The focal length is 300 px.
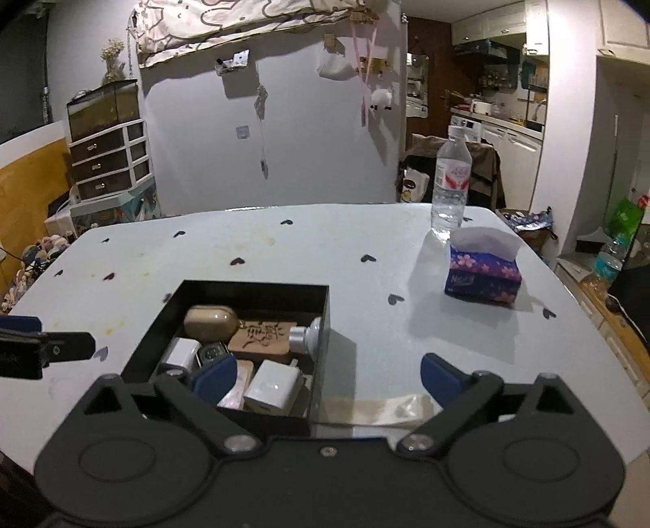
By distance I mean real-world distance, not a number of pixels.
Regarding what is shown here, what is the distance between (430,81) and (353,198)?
247.8 centimetres

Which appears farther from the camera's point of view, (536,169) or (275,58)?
(536,169)

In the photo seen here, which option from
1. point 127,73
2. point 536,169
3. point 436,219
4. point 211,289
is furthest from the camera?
point 536,169

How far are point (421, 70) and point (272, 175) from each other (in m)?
2.600

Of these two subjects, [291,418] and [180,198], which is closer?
[291,418]

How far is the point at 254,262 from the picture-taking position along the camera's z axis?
0.521 meters

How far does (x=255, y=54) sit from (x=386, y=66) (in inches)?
20.61

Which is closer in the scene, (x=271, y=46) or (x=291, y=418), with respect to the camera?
(x=291, y=418)

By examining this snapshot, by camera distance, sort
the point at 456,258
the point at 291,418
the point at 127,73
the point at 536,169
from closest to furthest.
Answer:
the point at 291,418, the point at 456,258, the point at 127,73, the point at 536,169

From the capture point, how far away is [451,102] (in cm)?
269.0

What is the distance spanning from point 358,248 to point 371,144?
32.28 inches

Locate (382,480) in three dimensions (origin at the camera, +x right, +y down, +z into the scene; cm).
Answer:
(0.9, 3.5, 4.4)

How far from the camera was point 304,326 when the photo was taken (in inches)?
14.31

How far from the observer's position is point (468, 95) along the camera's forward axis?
266.7cm

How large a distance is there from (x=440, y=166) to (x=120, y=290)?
0.643 metres

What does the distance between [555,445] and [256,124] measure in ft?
4.321

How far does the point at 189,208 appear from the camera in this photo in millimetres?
1301

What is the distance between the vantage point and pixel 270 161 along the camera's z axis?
1207 millimetres

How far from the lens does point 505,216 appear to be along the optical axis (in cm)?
162.0

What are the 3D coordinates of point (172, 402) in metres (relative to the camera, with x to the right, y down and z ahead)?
(-0.040, 0.030, 0.064)

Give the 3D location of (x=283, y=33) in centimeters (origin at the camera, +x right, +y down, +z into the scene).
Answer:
(-18.8, -96.9, 87.6)

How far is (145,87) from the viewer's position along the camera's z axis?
0.937 metres

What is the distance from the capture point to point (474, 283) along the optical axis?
40.6cm
